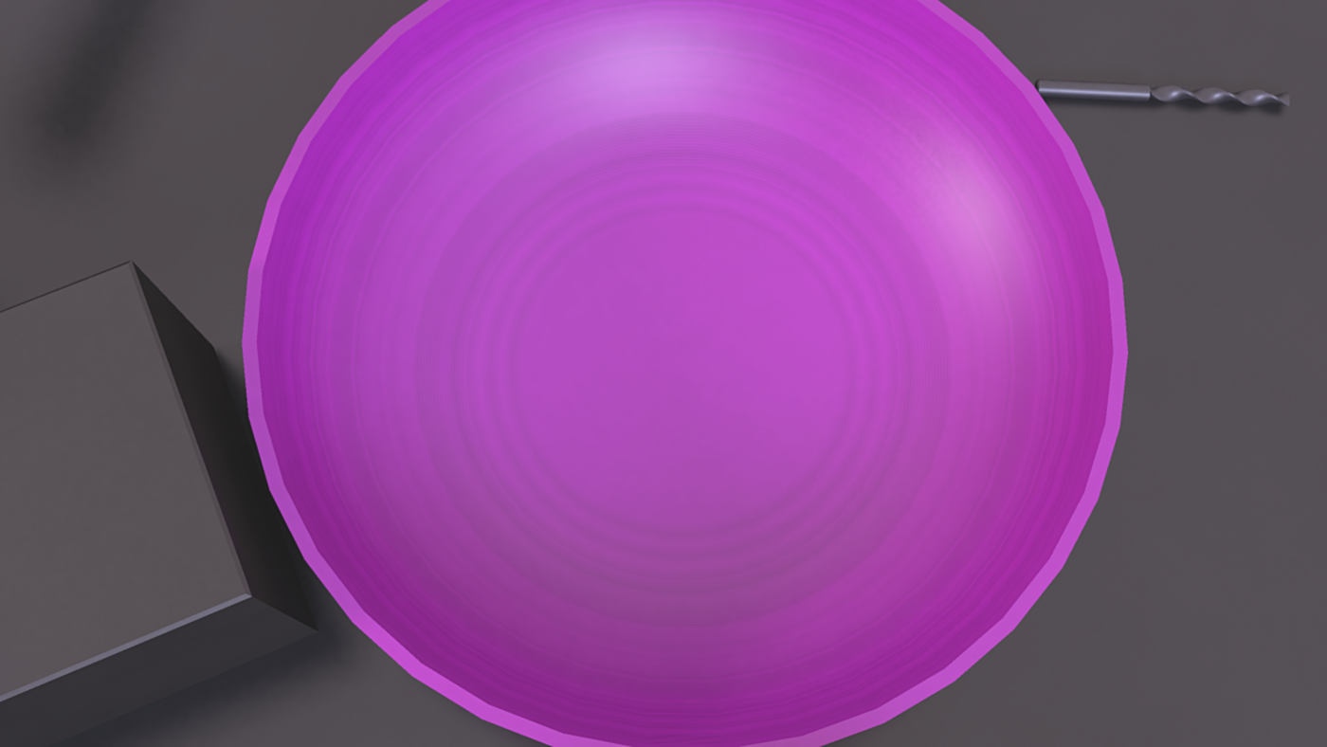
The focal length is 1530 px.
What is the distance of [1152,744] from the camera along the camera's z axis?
342 millimetres

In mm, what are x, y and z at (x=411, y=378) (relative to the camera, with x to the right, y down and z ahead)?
(-58, 1, 353)

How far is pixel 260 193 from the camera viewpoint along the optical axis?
0.378m

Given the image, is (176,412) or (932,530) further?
(932,530)

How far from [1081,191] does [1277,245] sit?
76 mm

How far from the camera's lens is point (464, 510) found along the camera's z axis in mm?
346

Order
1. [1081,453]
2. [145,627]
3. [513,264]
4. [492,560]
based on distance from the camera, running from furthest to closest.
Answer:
1. [513,264]
2. [492,560]
3. [1081,453]
4. [145,627]

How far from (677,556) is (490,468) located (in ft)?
0.156

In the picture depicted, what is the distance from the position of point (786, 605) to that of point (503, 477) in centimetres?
7.1

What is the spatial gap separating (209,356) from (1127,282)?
219 mm

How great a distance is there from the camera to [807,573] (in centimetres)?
34.4

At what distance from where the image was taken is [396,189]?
1.163ft

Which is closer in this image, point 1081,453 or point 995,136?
point 1081,453

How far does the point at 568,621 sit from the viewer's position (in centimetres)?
33.6

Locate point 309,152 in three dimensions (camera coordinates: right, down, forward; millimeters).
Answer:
(-77, -48, 333)

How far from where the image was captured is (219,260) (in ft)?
1.223

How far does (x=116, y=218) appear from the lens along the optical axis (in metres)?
0.376
